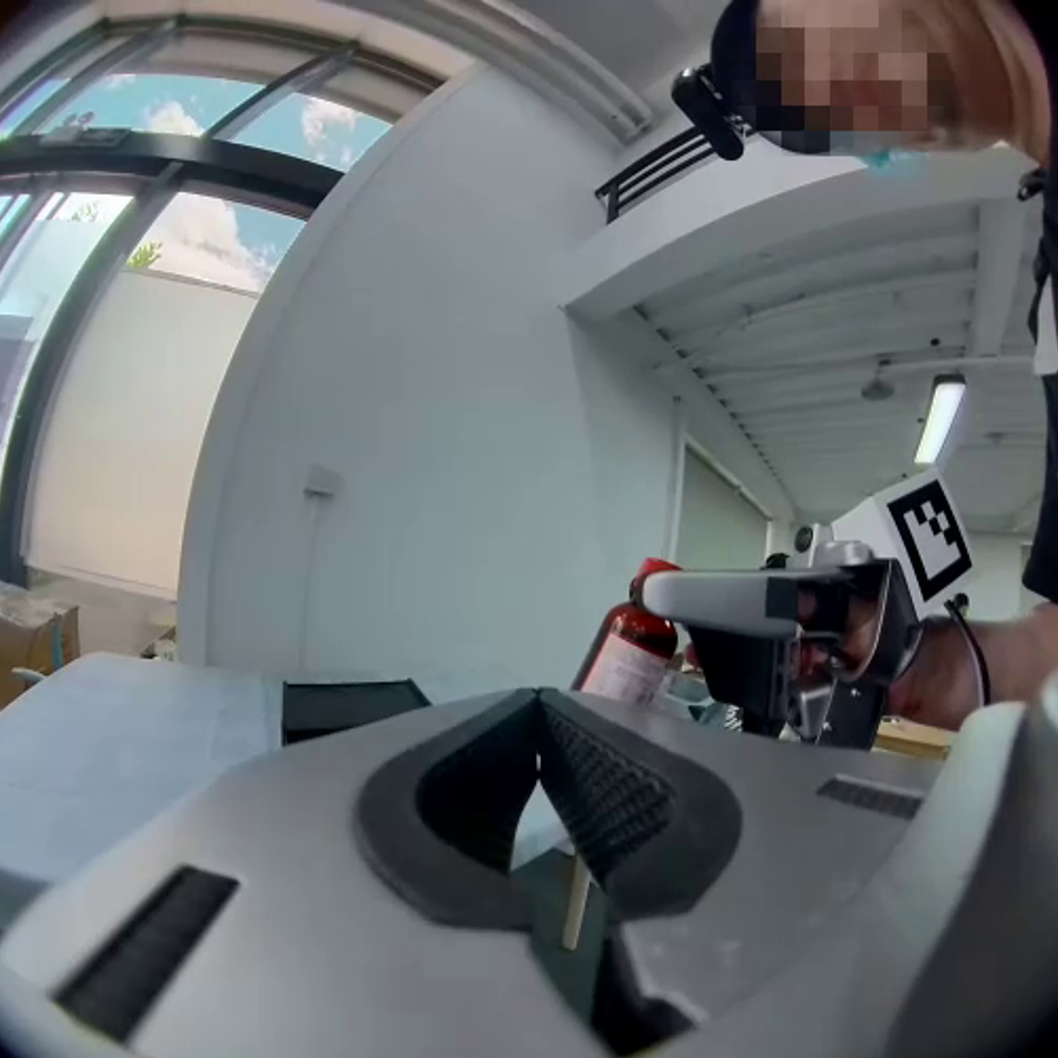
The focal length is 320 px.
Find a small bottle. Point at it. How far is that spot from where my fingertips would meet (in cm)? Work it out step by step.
Where the fingertips would meet: at (549, 684), depth ≈ 11.0 cm
Small bottle: at (634, 647), depth ≈ 16.4 cm
Forward = object depth − fingertip depth = 16.4 − 11.0 = 5.4 cm
Right of the fingertips ≈ 5.0 cm
Down from the fingertips ≈ 0.6 cm
Straight-line distance = √(forward² + right² + down²) = √(5.4² + 5.0² + 0.6²) = 7.4 cm
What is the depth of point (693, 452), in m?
2.57
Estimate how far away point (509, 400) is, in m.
1.27
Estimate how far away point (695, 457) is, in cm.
259.9
